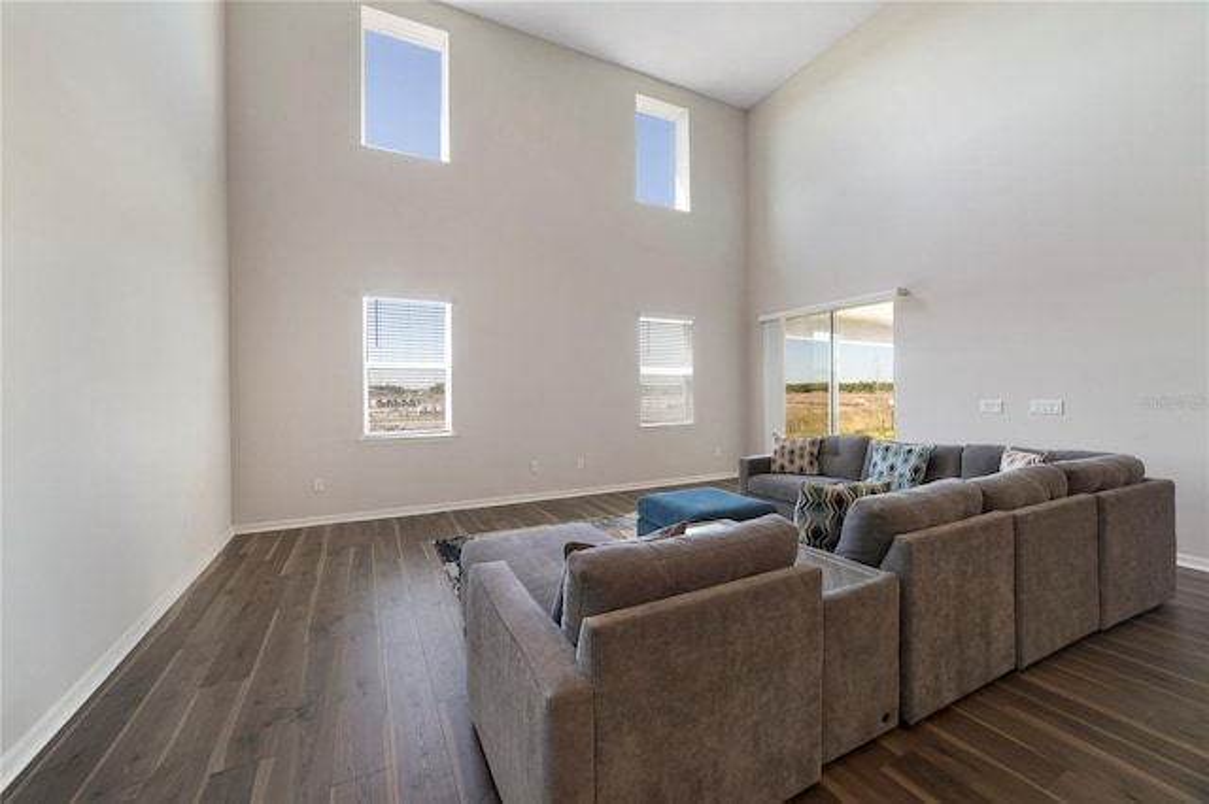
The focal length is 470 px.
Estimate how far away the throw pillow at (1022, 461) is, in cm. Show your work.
Edges: (999, 466), (1045, 456)
Real size: about 32.5 cm
Apparent size = sqrt((1045 - 999)^2 + (466 - 456)^2) = 47 px
Depth = focal length * real size / apparent size = 470 * 32.5 / 47 = 325.0 cm
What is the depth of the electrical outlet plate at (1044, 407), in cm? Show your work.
Edges: (1029, 407), (1064, 407)
Real size: about 30.3 cm
Apparent size = 1064 - 1029 = 35 px
Depth = focal length * real size / apparent size = 470 * 30.3 / 35 = 406.9 cm
